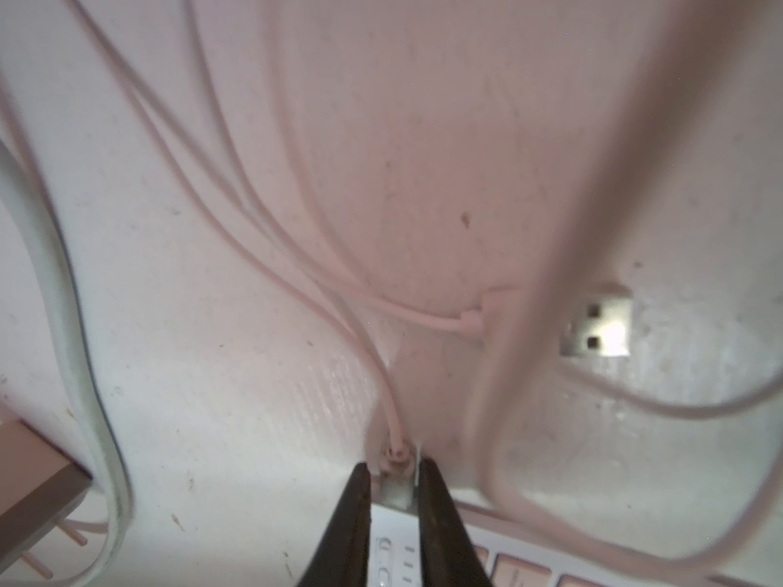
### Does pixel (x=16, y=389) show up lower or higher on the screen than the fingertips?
higher

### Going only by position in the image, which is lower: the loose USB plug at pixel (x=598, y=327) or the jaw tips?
the jaw tips

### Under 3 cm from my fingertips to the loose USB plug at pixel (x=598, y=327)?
no

